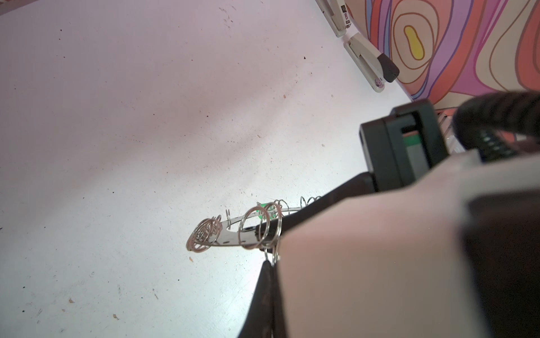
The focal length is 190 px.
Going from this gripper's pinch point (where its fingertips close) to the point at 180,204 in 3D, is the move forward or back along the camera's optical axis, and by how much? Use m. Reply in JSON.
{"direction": "forward", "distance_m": 0.242}

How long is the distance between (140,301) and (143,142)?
24.2 centimetres

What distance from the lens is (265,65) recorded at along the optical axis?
42.9 centimetres

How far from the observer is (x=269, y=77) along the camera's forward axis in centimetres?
42.7

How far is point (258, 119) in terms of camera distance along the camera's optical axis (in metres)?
0.403

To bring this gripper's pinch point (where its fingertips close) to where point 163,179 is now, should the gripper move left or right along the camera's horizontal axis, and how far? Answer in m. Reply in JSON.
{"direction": "left", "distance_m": 0.191}

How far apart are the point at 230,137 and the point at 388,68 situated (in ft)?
1.360

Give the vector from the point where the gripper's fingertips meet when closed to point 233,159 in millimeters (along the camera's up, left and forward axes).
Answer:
(63, 75, 280)

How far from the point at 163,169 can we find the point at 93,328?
0.234 m

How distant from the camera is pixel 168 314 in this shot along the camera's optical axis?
12.00 inches

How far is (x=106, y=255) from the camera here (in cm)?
29.5

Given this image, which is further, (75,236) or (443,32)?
(443,32)

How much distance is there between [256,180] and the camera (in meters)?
0.380

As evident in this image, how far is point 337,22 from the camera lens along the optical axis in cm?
48.9

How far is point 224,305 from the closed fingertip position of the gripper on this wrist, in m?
0.304

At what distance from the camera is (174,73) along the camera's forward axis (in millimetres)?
370

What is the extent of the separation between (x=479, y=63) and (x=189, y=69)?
669 mm

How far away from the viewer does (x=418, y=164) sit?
7.6 centimetres

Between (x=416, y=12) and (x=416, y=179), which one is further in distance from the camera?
(x=416, y=12)

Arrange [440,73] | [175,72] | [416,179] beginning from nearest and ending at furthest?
[416,179], [175,72], [440,73]

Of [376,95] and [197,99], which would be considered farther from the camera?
[376,95]

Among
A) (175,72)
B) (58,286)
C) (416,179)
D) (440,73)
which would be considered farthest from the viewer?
(440,73)

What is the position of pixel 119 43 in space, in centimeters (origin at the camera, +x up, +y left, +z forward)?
(21.3, 28.4, 35.1)

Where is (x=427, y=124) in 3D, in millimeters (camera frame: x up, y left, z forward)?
(16, -63, 77)

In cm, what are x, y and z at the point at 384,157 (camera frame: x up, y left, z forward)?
(0.4, -4.8, 8.1)

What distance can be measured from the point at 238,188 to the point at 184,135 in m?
0.139

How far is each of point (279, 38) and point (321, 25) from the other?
0.432 ft
